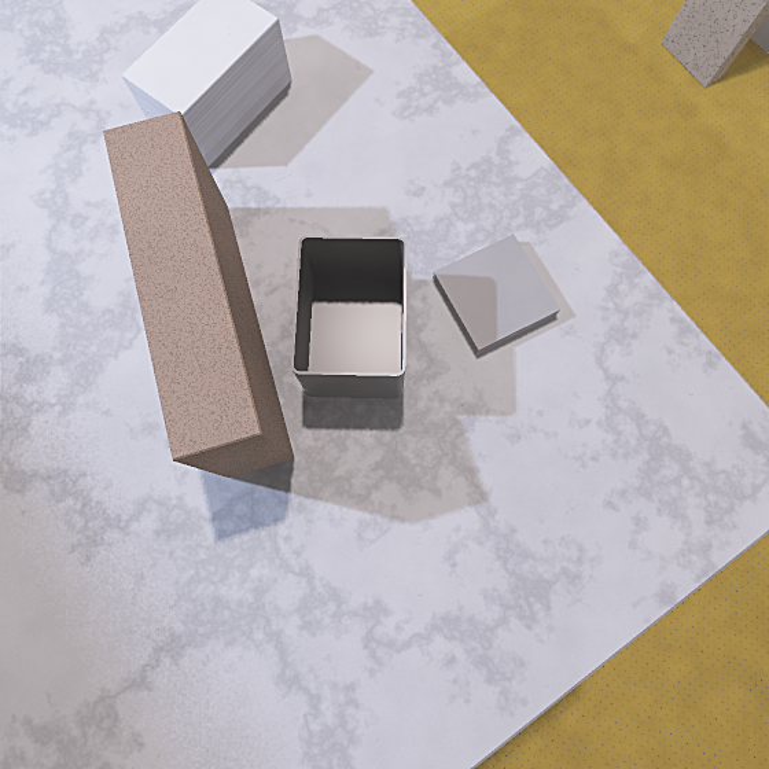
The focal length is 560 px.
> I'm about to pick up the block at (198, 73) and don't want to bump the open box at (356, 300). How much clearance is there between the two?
11.0 centimetres.
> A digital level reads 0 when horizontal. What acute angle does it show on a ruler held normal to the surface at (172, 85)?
90°.
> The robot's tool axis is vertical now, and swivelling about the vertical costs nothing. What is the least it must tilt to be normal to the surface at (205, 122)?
90°.
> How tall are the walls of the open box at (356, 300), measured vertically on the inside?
5.2 centimetres.
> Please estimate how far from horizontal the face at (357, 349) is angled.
0°.
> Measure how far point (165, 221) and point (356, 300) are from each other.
12.4 centimetres.
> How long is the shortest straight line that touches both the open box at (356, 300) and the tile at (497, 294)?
1.9 centimetres.
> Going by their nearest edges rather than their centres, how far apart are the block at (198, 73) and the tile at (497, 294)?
16.8 centimetres.
